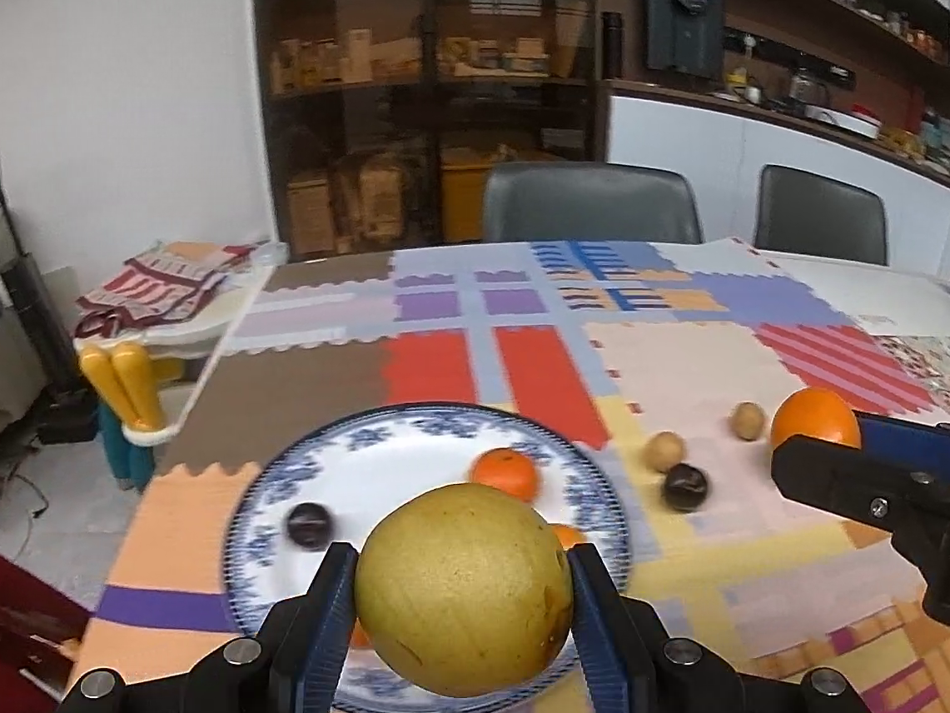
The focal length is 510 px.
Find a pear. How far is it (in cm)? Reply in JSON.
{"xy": [464, 590], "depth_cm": 9.3}
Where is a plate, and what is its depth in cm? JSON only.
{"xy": [268, 492], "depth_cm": 29.1}
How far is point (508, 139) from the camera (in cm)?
125.7
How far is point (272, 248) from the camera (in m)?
1.190
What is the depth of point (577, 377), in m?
0.404
